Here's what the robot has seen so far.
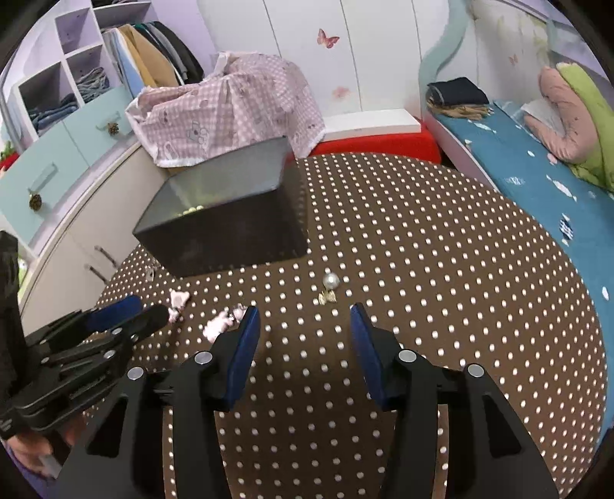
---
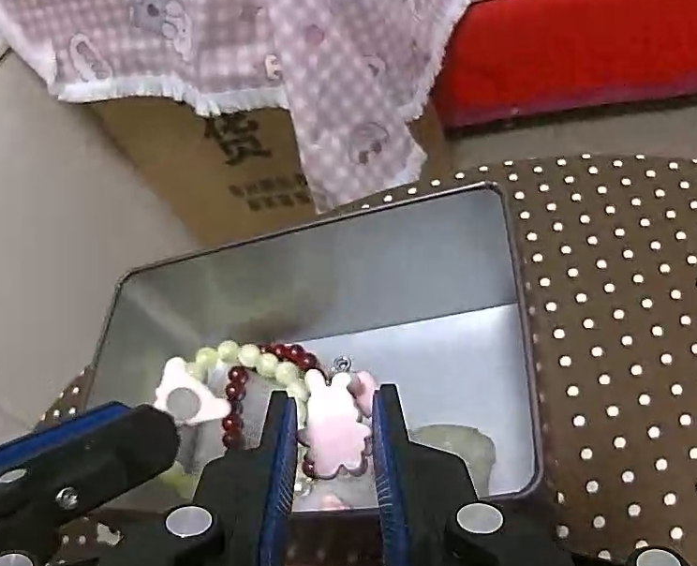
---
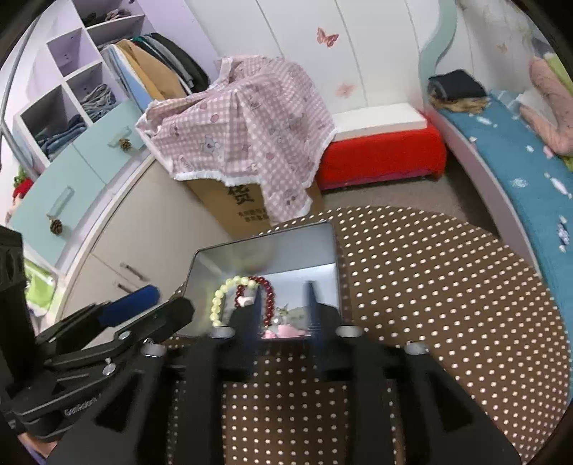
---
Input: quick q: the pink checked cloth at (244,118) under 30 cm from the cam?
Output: no
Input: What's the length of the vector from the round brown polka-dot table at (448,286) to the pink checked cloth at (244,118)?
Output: 65.0 cm
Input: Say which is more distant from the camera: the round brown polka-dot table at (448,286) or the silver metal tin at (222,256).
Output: the silver metal tin
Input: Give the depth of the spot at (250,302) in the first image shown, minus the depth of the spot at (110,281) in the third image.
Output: -36.8 cm
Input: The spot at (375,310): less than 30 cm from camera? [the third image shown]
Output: yes
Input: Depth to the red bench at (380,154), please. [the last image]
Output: 101.7 cm
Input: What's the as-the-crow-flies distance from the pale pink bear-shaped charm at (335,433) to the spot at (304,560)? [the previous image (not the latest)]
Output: 8.8 cm
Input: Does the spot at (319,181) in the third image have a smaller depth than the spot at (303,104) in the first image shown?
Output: no
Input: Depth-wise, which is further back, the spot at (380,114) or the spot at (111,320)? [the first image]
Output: the spot at (380,114)
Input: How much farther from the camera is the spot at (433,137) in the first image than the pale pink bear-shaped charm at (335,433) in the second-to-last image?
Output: 88.5 cm
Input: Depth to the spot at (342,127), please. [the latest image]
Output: 104.8 cm
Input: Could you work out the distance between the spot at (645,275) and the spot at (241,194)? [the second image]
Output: 86.1 cm
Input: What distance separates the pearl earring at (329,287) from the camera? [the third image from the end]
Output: 16.3 cm
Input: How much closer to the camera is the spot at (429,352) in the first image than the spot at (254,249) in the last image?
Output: 9.3 cm
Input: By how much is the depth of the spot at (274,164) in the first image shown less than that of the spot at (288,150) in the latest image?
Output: 57.1 cm
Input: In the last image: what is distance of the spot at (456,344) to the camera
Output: 12.8 cm
